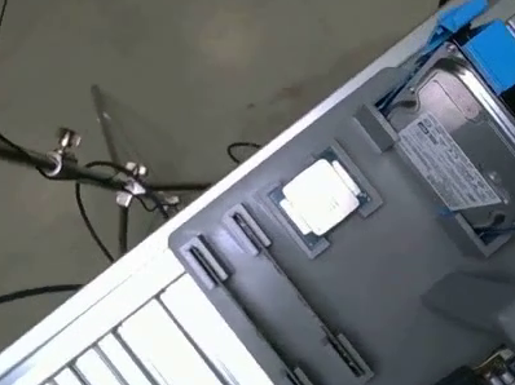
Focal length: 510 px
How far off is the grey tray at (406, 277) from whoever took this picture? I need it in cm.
35.6
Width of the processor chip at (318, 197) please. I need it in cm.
4.9
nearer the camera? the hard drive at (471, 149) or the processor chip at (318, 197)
hard drive
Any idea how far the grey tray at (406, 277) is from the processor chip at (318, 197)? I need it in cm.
8.5
